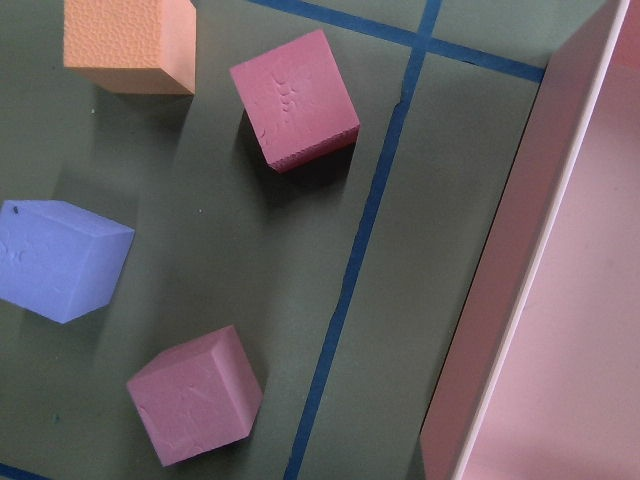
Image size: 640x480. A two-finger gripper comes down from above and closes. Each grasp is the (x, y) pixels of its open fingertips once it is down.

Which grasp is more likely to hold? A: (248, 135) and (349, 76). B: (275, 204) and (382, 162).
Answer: A

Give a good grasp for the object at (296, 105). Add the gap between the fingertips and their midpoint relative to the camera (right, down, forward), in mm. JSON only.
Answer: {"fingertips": [[242, 133], [358, 84]], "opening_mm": 82, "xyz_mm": [-14, -85, 302]}

